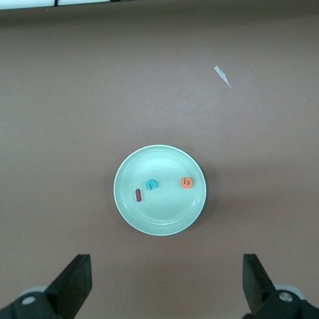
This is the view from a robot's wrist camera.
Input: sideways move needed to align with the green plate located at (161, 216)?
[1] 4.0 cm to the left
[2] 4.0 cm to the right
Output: 1
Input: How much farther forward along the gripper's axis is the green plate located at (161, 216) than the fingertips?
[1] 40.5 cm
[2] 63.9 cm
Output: 1
